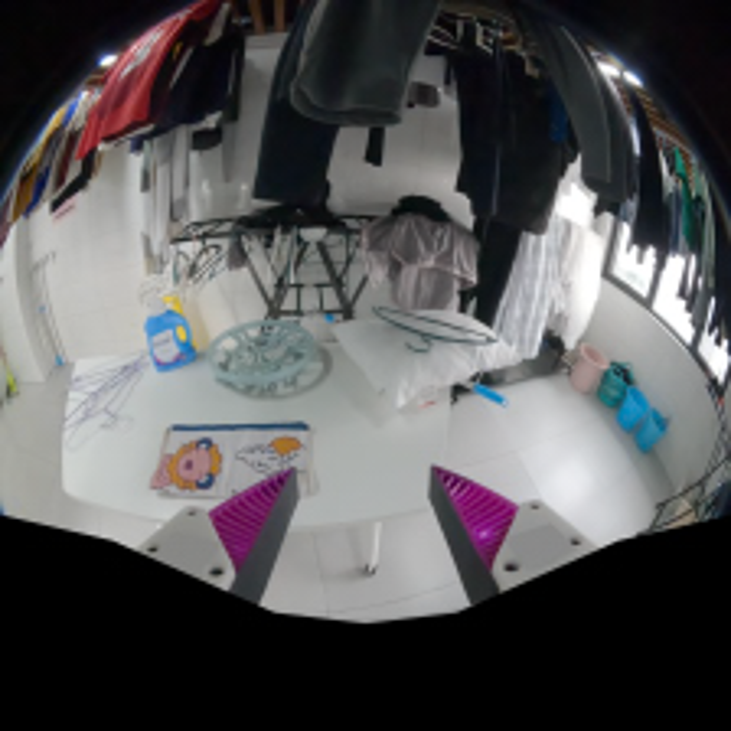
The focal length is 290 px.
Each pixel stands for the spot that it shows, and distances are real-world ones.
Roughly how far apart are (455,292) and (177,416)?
1309 millimetres

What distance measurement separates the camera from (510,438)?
173.6 cm

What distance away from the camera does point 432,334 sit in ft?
2.45

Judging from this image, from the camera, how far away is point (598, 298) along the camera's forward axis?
2186mm

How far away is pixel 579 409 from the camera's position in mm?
2039

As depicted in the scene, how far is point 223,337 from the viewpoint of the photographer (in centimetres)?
82.1

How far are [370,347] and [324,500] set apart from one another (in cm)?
40.8

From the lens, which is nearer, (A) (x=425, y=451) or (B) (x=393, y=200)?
(A) (x=425, y=451)

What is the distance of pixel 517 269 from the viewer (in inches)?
57.36

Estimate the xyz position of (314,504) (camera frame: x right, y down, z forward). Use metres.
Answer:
(-0.095, 0.260, 0.483)

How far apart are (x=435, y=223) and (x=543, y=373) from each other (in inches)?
77.87

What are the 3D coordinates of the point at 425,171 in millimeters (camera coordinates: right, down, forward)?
(401, -1292, 1560)

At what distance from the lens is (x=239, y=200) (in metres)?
1.41

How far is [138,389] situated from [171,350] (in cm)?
16.6

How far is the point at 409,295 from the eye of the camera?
4.497 ft

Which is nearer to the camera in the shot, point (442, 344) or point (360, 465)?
point (360, 465)

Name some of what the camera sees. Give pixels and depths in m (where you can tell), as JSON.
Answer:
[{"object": "printed sheet", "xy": [203, 465], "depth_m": 0.501}, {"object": "pale grey cloth", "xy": [416, 236], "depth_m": 1.218}, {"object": "wire rack", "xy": [301, 236]}, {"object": "round glass dish", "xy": [272, 360]}, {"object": "white table", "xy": [367, 442], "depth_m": 0.625}]

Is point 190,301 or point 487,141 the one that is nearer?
point 487,141
